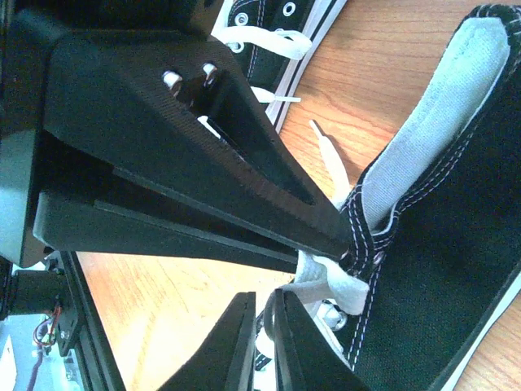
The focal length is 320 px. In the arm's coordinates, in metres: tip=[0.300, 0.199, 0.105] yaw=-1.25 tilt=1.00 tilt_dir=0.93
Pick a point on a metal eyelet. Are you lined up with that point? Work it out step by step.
Metal eyelet: at (241, 19)
Where the gripper would land, going straight down: (364, 306)
Gap right in the picture ≈ -0.061 m
Gap up in the picture ≈ 0.188 m
Picture right, in the arm's axes = (cos(yaw), sin(yaw)) = (cos(-1.25), sin(-1.25)) = (0.315, -0.949)
Picture up, in the arm's axes = (-sin(yaw), cos(yaw)) = (0.949, 0.315)
Move = gap right · picture right + gap up · picture up = -0.061 · (0.315, -0.949) + 0.188 · (0.949, 0.315) = (0.159, 0.117) m
New position = tip + move = (0.300, 0.199) + (0.159, 0.117) = (0.459, 0.316) m
Length of the move = √(0.159² + 0.117²) = 0.197 m
Lined up (within 0.02 m)? 0.197 ≥ 0.02, so no
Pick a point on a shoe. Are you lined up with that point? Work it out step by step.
Shoe: at (273, 37)
Where the gripper would land, going straight down: (364, 306)
Gap right in the picture ≈ -0.031 m
Gap up in the picture ≈ 0.152 m
Picture right, in the arm's axes = (cos(yaw), sin(yaw)) = (cos(-1.25), sin(-1.25)) = (0.315, -0.949)
Picture up, in the arm's axes = (-sin(yaw), cos(yaw)) = (0.949, 0.315)
Move = gap right · picture right + gap up · picture up = -0.031 · (0.315, -0.949) + 0.152 · (0.949, 0.315) = (0.134, 0.077) m
New position = tip + move = (0.300, 0.199) + (0.134, 0.077) = (0.434, 0.276) m
Length of the move = √(0.134² + 0.077²) = 0.155 m
Lined up (within 0.02 m)? 0.155 ≥ 0.02, so no
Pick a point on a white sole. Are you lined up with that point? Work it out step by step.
White sole: at (278, 109)
Where the gripper would land, going straight down: (364, 306)
Gap right in the picture ≈ -0.059 m
Gap up in the picture ≈ 0.132 m
Picture right, in the arm's axes = (cos(yaw), sin(yaw)) = (cos(-1.25), sin(-1.25)) = (0.315, -0.949)
Picture up, in the arm's axes = (-sin(yaw), cos(yaw)) = (0.949, 0.315)
Move = gap right · picture right + gap up · picture up = -0.059 · (0.315, -0.949) + 0.132 · (0.949, 0.315) = (0.107, 0.098) m
New position = tip + move = (0.300, 0.199) + (0.107, 0.098) = (0.407, 0.297) m
Length of the move = √(0.107² + 0.098²) = 0.145 m
Lined up (within 0.02 m)? 0.145 ≥ 0.02, so no
